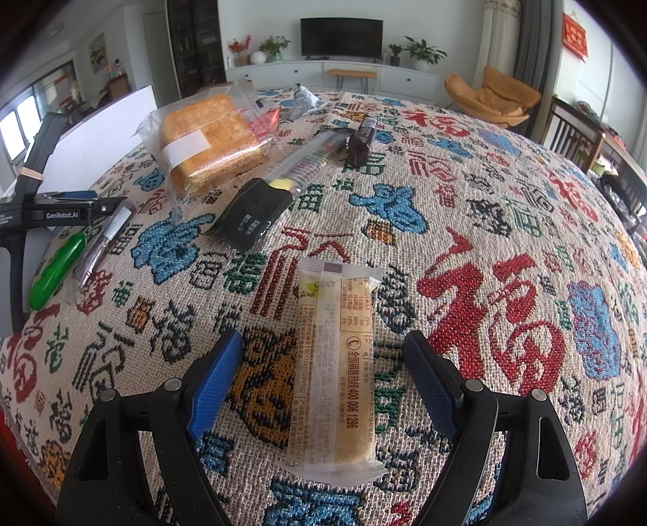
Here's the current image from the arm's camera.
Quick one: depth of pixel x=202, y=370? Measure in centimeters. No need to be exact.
8 cm
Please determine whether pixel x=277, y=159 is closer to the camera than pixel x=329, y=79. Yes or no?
yes
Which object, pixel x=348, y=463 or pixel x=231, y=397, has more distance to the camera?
pixel x=231, y=397
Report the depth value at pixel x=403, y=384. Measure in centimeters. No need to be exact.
11 cm
